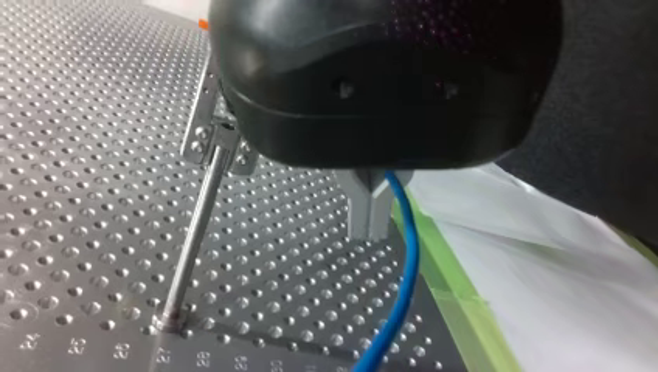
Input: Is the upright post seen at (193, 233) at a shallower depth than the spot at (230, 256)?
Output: yep
